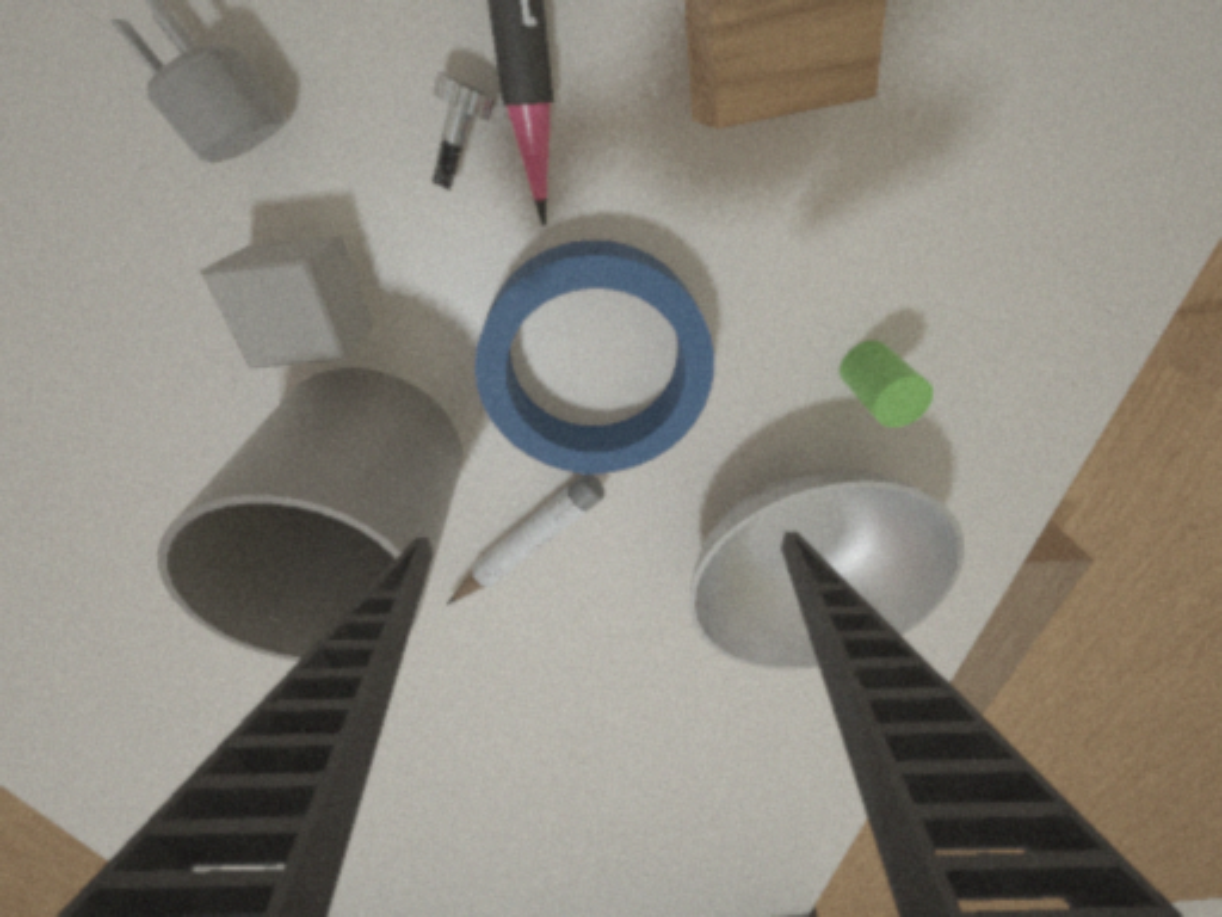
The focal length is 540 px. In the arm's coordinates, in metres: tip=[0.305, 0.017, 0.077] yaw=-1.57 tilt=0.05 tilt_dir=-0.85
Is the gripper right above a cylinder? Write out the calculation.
Cylinder: at (886, 383)
Spot straight below the gripper: (593, 352)
Gap right in the image ≈ 0.121 m
Gap up in the image ≈ -0.002 m
Image right, in the arm's axes = (cos(yaw), sin(yaw)) = (cos(-1.57), sin(-1.57)) = (0.001, -1.000)
Image up, in the arm's axes = (-sin(yaw), cos(yaw)) = (1.000, 0.001)
Move = gap right · image right + gap up · image up = 0.121 · (0.001, -1.000) + (-0.002) · (1.000, 0.001) = (-0.002, -0.121) m
Target = tip + move = (0.305, 0.017) + (-0.002, -0.121) = (0.303, -0.104) m
Distance to move = √((-0.002)² + (-0.121)²) = 0.121 m
Lined up (within 0.02 m)? 0.121 ≥ 0.02, so no
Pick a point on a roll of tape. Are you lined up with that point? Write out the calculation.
Roll of tape: at (619, 435)
Spot straight below the gripper: (593, 352)
Gap right in the image ≈ 0.011 m
Gap up in the image ≈ -0.038 m
Image right, in the arm's axes = (cos(yaw), sin(yaw)) = (cos(-1.57), sin(-1.57)) = (0.001, -1.000)
Image up, in the arm's axes = (-sin(yaw), cos(yaw)) = (1.000, 0.001)
Move = gap right · image right + gap up · image up = 0.011 · (0.001, -1.000) + (-0.038) · (1.000, 0.001) = (-0.038, -0.011) m
Target = tip + move = (0.305, 0.017) + (-0.038, -0.011) = (0.267, 0.006) m
Distance to move = √((-0.038)² + (-0.011)²) = 0.040 m
Lined up (within 0.02 m)? 0.040 ≥ 0.02, so no
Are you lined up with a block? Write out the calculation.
Block: at (289, 302)
Spot straight below the gripper: (593, 352)
Gap right in the image ≈ -0.107 m
Gap up in the image ≈ 0.039 m
Image right, in the arm's axes = (cos(yaw), sin(yaw)) = (cos(-1.57), sin(-1.57)) = (0.001, -1.000)
Image up, in the arm's axes = (-sin(yaw), cos(yaw)) = (1.000, 0.001)
Move = gap right · image right + gap up · image up = -0.107 · (0.001, -1.000) + 0.039 · (1.000, 0.001) = (0.039, 0.107) m
Target = tip + move = (0.305, 0.017) + (0.039, 0.107) = (0.344, 0.124) m
Distance to move = √(0.039² + 0.107²) = 0.114 m
Lined up (within 0.02 m)? 0.114 ≥ 0.02, so no
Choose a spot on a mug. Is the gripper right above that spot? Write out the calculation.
Mug: at (330, 464)
Spot straight below the gripper: (593, 352)
Gap right in the image ≈ -0.095 m
Gap up in the image ≈ -0.007 m
Image right, in the arm's axes = (cos(yaw), sin(yaw)) = (cos(-1.57), sin(-1.57)) = (0.001, -1.000)
Image up, in the arm's axes = (-sin(yaw), cos(yaw)) = (1.000, 0.001)
Move = gap right · image right + gap up · image up = -0.095 · (0.001, -1.000) + (-0.007) · (1.000, 0.001) = (-0.007, 0.095) m
Target = tip + move = (0.305, 0.017) + (-0.007, 0.095) = (0.298, 0.112) m
Distance to move = √((-0.007)² + 0.095²) = 0.095 m
Lined up (within 0.02 m)? 0.095 ≥ 0.02, so no
